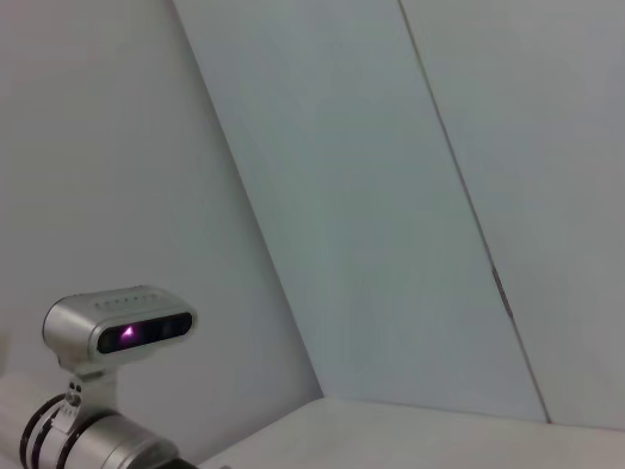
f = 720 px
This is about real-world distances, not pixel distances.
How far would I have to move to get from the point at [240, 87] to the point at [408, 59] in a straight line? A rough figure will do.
approx. 31 cm

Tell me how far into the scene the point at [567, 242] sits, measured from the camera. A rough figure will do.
approx. 57 cm

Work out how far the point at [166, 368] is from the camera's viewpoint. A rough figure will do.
approx. 91 cm

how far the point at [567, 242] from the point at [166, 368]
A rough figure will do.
approx. 54 cm

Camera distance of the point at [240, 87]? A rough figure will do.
approx. 90 cm

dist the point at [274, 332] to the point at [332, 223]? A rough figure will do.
approx. 23 cm

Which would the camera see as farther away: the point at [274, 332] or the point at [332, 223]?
the point at [274, 332]

